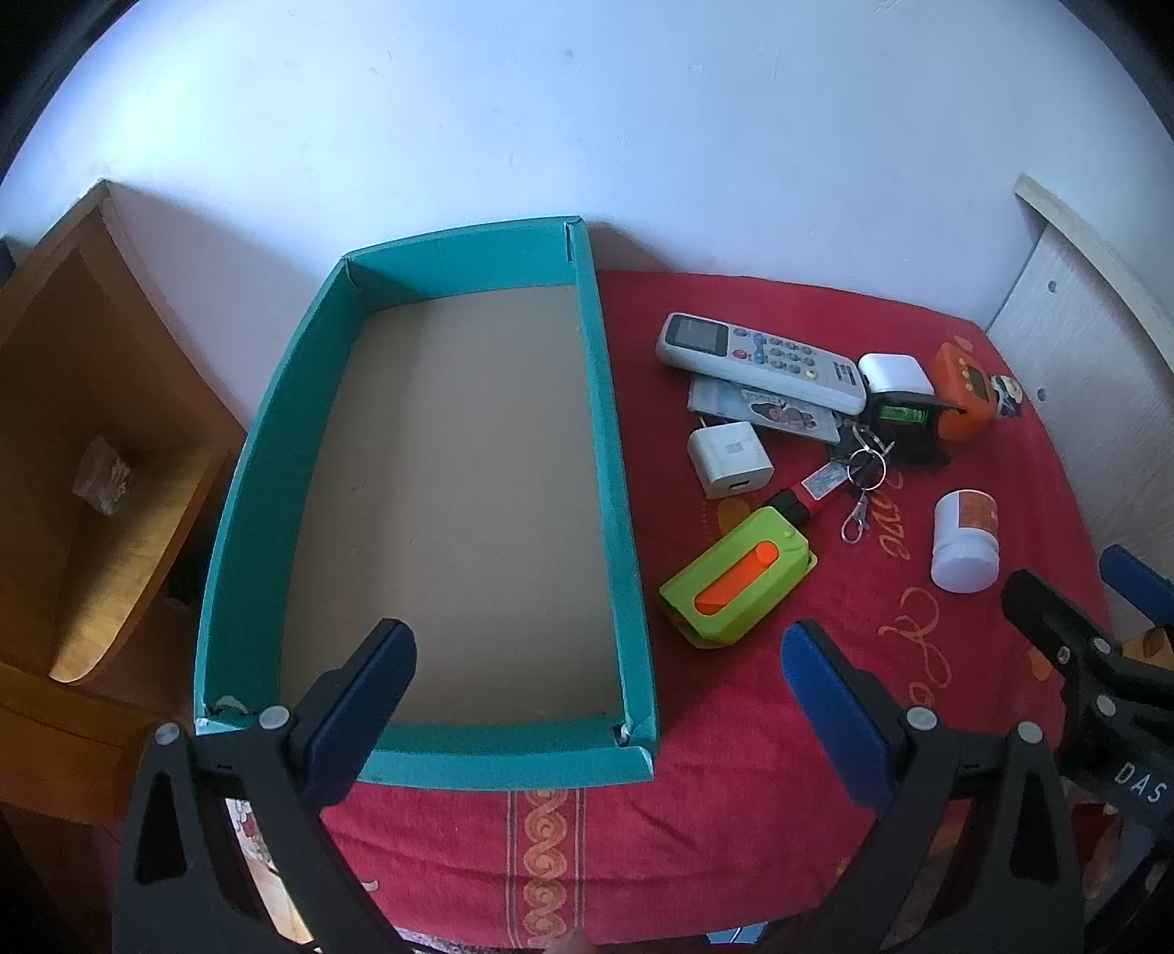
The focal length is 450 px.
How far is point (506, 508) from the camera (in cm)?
21.8
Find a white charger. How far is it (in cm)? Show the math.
Pixel: (729, 461)
Opposite edges: (716, 425), (744, 493)
Span in the image = √((744 − 716)² + (493 − 425)²) = 74 px
True span ≈ 3.6 cm
Distance from the camera = focal length × true span ÷ span in the image = 450 × 3.6 ÷ 74 = 21.9 cm
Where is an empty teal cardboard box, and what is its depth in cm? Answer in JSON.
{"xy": [613, 470], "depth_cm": 16.6}
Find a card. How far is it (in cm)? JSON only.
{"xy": [763, 410], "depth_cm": 22.6}
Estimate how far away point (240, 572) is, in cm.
16.2
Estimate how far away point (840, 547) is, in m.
0.194
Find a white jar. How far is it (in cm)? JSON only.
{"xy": [964, 541], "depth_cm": 15.7}
